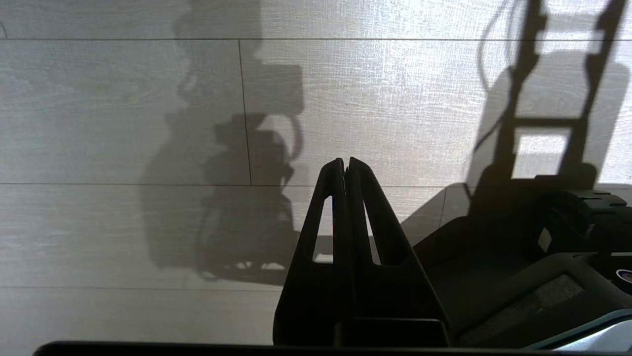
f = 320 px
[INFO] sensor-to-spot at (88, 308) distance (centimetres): 57
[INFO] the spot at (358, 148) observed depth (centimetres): 44
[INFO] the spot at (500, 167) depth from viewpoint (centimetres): 44
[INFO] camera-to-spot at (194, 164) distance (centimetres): 45
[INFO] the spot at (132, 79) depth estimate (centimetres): 41
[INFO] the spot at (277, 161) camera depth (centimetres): 45
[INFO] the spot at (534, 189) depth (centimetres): 46
